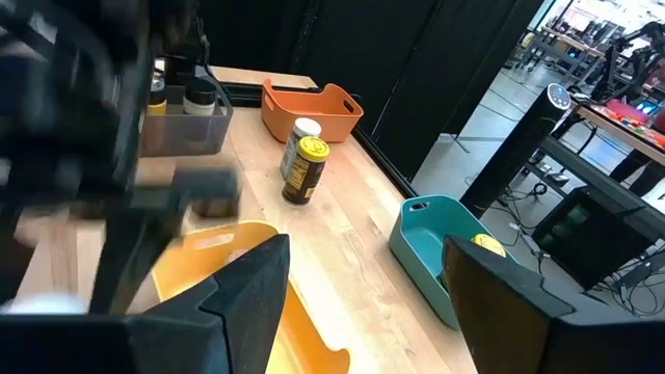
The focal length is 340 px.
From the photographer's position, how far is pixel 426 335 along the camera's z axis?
455 millimetres

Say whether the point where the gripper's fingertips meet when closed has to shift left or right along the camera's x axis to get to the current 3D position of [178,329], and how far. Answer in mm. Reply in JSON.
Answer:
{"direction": "left", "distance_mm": 31}

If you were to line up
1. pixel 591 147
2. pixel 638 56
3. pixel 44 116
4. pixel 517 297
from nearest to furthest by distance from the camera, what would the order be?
pixel 517 297 → pixel 44 116 → pixel 638 56 → pixel 591 147

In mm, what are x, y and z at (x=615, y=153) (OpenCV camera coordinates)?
(2602, -330, 3084)

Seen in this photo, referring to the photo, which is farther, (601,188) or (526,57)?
(526,57)

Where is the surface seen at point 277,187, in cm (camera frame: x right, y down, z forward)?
(-9.8, -0.2, 57.8)

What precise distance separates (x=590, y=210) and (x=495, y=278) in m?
2.539

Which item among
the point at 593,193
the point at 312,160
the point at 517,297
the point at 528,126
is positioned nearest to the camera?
the point at 517,297

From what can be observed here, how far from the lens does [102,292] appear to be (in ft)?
0.538

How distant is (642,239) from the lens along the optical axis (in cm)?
188.3

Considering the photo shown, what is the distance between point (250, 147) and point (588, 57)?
17.281 feet

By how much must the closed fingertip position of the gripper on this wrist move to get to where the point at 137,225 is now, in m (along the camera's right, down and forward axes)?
(-0.111, 0.000, 0.061)

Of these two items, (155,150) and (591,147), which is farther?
(591,147)

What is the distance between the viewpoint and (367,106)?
5.648 feet

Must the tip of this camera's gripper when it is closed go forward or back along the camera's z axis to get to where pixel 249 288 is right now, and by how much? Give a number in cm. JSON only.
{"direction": "back", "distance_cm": 3.9}

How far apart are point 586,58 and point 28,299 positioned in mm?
5640

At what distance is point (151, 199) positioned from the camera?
0.173 m

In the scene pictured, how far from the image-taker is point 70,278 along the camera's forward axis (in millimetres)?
353

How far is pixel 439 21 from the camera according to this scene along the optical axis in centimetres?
153.9

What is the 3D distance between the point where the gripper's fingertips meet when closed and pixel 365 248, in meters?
0.437

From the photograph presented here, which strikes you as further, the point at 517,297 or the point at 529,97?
the point at 529,97

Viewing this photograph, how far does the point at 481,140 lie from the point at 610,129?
1356 mm

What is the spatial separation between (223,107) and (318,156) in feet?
0.685

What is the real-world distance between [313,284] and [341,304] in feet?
0.152

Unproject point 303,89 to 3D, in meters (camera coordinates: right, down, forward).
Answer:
(-0.080, -0.254, 0.861)

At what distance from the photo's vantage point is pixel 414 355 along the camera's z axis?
0.425 meters

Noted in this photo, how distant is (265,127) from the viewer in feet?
2.312
